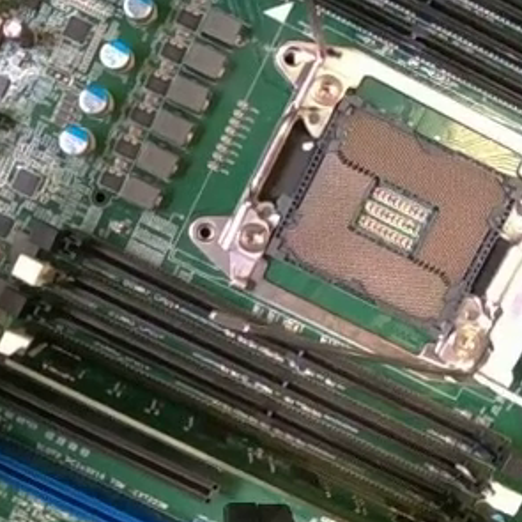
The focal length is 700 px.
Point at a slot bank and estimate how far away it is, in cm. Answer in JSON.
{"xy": [261, 384], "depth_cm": 21.0}
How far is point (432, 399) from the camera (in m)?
0.209
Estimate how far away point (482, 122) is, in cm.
20.1
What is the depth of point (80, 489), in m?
0.206
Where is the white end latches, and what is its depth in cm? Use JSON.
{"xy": [501, 499], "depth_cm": 19.4}
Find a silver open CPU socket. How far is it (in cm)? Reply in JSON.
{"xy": [393, 213], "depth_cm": 20.4}
